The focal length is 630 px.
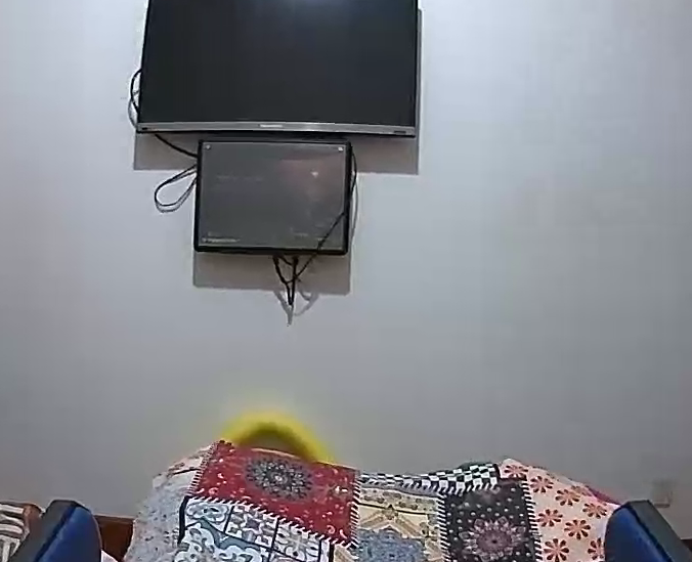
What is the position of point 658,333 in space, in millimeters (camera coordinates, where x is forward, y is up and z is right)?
(1714, -143, 933)

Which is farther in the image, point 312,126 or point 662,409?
point 662,409

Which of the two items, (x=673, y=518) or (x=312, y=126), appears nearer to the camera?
(x=312, y=126)

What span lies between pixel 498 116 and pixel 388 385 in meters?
0.799

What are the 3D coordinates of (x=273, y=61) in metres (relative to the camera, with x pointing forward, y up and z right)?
(1.566, 0.572, -0.187)

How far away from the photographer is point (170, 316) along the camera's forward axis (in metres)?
1.653

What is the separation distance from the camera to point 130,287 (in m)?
1.643

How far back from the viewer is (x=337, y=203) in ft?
5.198

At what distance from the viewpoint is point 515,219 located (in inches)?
66.07

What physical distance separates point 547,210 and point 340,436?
0.848 metres

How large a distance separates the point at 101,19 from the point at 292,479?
1.393 m

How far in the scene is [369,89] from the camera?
1.579m

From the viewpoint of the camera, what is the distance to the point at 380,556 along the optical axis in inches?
32.91

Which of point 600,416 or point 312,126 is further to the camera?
point 600,416

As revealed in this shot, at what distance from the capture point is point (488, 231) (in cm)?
167.7

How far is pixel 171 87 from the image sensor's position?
1.556 meters

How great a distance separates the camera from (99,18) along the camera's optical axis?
160.6 centimetres

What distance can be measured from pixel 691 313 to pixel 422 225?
2.896 feet

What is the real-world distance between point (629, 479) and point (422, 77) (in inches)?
52.91

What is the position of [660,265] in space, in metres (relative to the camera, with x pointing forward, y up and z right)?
(1.704, 0.059, 0.930)

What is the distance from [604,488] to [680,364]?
0.447 m
